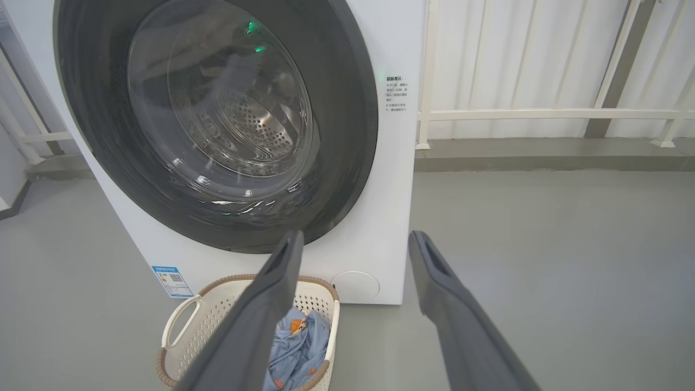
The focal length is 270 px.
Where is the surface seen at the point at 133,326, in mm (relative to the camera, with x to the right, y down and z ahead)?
(-496, 310, 612)

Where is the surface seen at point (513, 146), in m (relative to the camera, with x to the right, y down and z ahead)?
(0.778, -0.221, 1.223)

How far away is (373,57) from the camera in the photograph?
34.5 centimetres

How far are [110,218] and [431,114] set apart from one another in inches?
54.96

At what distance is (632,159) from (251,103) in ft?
4.90

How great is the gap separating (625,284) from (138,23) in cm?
108.2

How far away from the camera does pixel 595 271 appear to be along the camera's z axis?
652mm

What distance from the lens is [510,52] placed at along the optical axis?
1059mm

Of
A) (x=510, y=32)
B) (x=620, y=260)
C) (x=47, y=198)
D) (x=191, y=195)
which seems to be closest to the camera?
(x=191, y=195)

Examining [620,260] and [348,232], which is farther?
[620,260]

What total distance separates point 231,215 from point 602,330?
769 mm

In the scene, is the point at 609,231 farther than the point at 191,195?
Yes

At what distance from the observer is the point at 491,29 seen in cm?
102.1

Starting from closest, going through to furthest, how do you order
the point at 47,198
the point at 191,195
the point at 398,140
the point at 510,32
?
1. the point at 398,140
2. the point at 191,195
3. the point at 510,32
4. the point at 47,198

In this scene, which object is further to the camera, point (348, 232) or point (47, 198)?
point (47, 198)

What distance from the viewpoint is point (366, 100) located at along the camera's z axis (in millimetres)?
324

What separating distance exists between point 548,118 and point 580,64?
265 millimetres

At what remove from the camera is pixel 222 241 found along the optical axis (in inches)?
19.26

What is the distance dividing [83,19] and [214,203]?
0.31 m

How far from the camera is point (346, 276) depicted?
0.56 metres

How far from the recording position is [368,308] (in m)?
0.62

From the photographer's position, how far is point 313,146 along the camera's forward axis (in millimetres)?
427

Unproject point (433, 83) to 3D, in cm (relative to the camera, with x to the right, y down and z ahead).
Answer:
(38.1, -47.8, 115.0)
